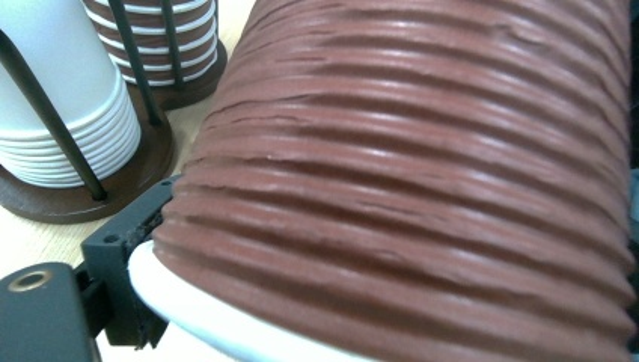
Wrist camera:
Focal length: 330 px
1. Depth ordering question: the spot at (0, 142) in front of the spot at (116, 138) relative to the camera?
Yes
2. Is the separation between the spot at (175, 122) and the camera under 0.46 metres?
Yes
3. Is it the case that the spot at (136, 134) is closer to the camera than the spot at (94, 174)?
No
4. what is distance of the spot at (95, 260) to the camera
I need it in metres. Digits only.
0.066
5. Range to the spot at (115, 38) in metres? Digits only.
0.212
